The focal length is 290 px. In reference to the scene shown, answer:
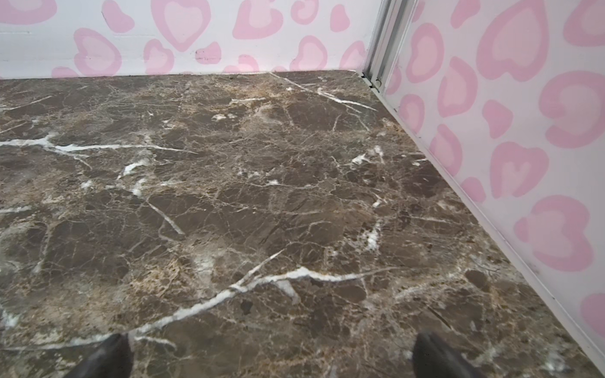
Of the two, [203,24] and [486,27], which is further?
[203,24]

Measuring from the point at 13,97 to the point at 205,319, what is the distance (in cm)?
33.3

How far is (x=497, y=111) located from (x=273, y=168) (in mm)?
247

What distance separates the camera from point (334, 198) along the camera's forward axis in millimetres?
265

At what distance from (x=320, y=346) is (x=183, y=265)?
10.4cm

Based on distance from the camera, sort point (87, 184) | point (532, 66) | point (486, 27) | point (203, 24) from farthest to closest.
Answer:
point (203, 24) > point (486, 27) > point (532, 66) > point (87, 184)

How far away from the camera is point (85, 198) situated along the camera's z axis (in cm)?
21.9

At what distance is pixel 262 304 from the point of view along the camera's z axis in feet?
0.625

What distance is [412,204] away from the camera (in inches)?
10.89

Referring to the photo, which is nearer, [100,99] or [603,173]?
[603,173]

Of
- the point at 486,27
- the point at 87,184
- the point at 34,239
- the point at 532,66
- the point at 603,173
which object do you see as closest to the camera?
the point at 34,239

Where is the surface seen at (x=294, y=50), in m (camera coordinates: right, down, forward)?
(-0.014, -0.196, 0.438)

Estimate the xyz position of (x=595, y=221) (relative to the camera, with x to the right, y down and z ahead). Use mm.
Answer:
(238, 24, 268)

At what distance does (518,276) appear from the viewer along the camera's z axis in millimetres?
243

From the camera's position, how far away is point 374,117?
36.7 centimetres

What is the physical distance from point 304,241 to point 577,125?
9.81 inches

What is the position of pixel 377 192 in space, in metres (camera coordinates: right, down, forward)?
(0.067, 0.003, 0.279)

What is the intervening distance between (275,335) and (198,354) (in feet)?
0.152

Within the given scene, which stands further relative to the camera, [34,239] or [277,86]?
[277,86]

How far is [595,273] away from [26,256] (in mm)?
443

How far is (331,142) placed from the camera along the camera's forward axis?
0.321 meters

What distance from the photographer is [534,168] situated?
1.006ft

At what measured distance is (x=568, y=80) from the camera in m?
0.274
